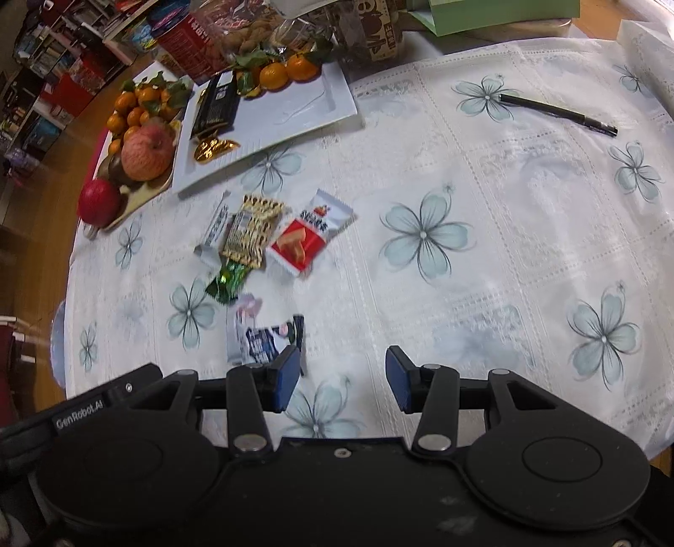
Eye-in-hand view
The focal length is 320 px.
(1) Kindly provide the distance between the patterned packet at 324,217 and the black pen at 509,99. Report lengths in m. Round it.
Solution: roughly 0.24 m
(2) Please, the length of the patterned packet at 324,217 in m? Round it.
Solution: roughly 0.08 m
